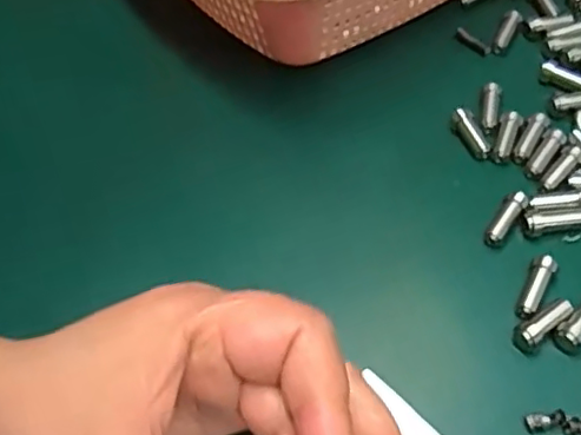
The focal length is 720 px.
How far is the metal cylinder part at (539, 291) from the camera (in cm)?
29.5
